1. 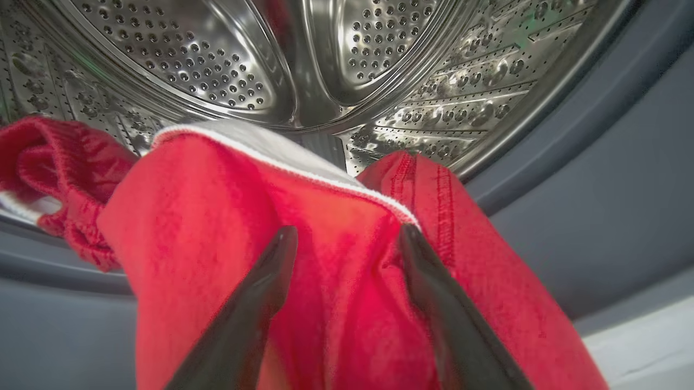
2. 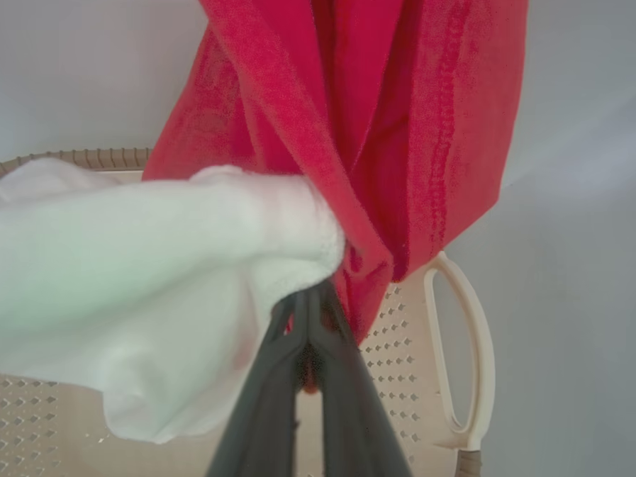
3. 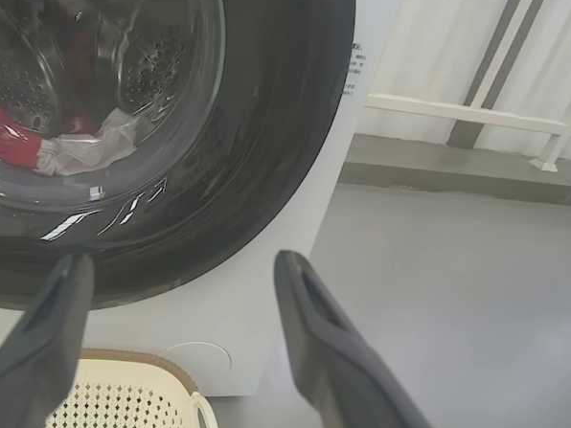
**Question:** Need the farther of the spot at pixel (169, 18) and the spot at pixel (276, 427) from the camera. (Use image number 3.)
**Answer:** the spot at pixel (276, 427)

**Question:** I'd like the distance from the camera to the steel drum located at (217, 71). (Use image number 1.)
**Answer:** 315 millimeters

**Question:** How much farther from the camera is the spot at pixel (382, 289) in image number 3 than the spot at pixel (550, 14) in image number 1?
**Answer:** 812 millimeters

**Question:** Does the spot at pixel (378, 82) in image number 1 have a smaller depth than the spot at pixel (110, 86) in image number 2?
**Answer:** nope

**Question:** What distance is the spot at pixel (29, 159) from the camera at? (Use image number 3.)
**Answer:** 455 millimeters

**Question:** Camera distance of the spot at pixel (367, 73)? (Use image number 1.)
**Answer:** 332 millimeters

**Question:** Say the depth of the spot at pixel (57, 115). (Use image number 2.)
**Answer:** 192 millimeters

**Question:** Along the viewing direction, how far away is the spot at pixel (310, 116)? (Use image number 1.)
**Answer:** 357 millimeters

